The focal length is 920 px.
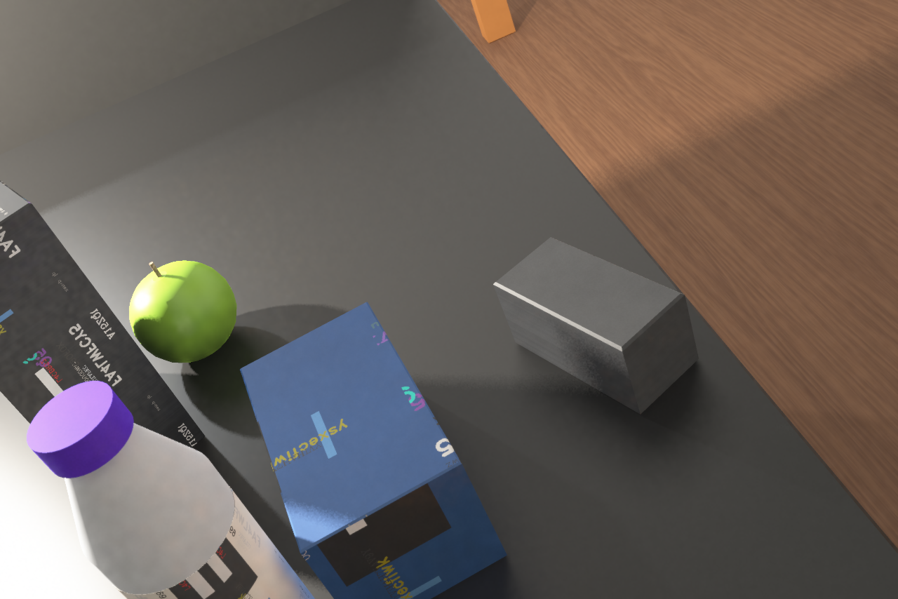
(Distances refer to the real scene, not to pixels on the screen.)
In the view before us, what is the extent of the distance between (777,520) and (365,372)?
18.3cm

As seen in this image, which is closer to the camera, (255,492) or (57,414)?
(57,414)

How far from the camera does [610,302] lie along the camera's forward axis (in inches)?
16.73

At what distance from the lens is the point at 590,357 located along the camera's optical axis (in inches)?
16.92

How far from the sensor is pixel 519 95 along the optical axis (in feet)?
7.073

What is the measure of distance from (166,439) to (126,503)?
1.11 inches

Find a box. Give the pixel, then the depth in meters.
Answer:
(366, 466), 0.369 meters

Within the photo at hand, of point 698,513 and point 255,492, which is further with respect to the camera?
point 255,492

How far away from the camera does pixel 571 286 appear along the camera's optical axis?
44.2cm

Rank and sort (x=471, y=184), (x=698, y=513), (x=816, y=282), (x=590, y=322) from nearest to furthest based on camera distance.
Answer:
1. (x=698, y=513)
2. (x=590, y=322)
3. (x=471, y=184)
4. (x=816, y=282)

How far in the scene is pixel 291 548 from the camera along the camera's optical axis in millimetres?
436

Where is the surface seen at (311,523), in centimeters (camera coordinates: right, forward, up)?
(-5.3, 35.6, -8.7)

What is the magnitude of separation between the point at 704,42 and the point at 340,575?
1.934 metres

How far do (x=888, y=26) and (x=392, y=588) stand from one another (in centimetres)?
187.8

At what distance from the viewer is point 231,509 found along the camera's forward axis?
12.99 inches

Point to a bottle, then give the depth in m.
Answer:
(154, 506), 0.303 m

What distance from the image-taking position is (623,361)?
40.6cm

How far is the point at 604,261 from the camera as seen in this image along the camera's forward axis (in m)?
0.448

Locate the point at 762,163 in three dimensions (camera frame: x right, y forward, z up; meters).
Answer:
(0.569, 1.670, 0.246)
